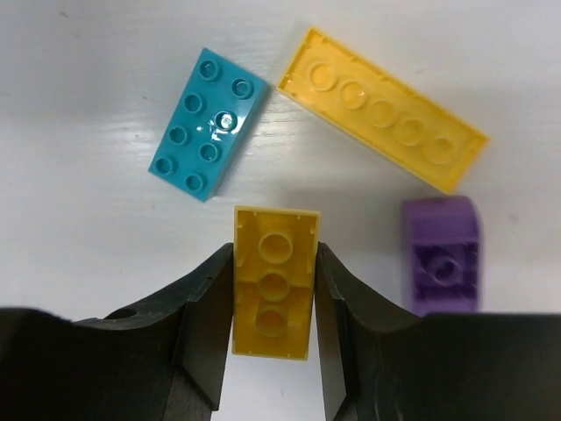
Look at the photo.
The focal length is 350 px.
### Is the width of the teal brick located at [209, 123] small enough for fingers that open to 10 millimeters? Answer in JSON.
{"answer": false}

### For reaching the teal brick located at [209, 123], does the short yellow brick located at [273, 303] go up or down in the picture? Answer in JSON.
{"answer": "up"}

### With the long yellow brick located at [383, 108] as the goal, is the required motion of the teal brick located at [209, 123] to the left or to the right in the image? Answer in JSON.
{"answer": "right"}

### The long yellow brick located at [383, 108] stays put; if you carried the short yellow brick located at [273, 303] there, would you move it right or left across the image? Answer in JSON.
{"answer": "right"}

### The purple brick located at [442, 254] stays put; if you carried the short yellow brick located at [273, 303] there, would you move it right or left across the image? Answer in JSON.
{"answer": "right"}

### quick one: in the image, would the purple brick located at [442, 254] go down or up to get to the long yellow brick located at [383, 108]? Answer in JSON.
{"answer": "up"}

